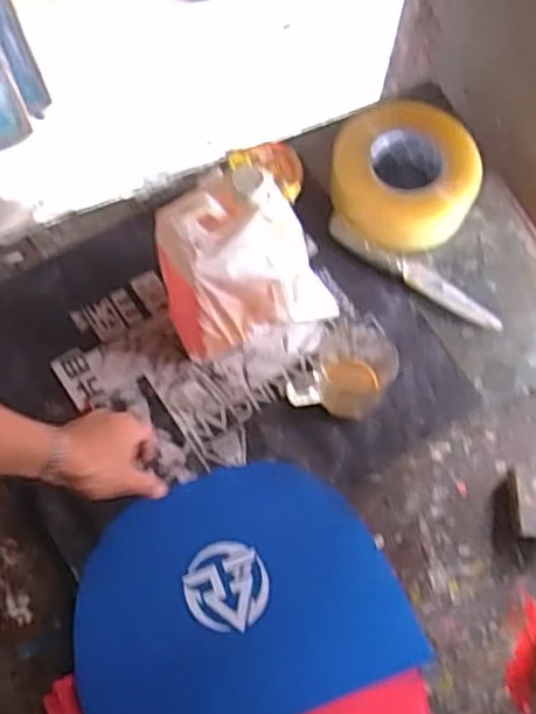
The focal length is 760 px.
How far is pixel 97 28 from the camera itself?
74.17 inches

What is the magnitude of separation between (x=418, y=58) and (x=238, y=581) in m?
0.707

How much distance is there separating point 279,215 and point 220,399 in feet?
0.709

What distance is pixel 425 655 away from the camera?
2.218 ft

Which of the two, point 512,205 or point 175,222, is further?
point 512,205

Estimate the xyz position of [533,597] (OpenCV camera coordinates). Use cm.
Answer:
(24.4, 22.3, 69.4)

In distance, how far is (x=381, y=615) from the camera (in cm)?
68.6

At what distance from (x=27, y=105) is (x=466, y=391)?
3.935 feet

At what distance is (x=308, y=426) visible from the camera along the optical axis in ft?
2.404

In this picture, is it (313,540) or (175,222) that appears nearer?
(175,222)

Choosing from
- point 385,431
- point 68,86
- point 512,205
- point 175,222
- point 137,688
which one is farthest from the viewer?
point 68,86

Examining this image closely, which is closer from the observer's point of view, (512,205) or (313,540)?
(313,540)

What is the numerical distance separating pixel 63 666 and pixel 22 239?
432mm

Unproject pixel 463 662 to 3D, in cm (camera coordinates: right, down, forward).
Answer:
(17.5, 27.5, 67.5)

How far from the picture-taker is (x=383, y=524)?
716 millimetres

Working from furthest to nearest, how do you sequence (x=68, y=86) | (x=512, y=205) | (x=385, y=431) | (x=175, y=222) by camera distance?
(x=68, y=86) > (x=512, y=205) > (x=385, y=431) > (x=175, y=222)

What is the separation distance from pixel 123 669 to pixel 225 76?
65.25 inches

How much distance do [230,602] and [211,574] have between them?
30 mm

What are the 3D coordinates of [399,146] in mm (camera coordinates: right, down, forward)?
(138, -219, 803)

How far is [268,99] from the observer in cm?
203.2

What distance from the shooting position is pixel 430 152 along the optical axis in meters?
0.795

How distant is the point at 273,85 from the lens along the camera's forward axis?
199.6 centimetres

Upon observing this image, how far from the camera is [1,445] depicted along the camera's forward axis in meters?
0.472
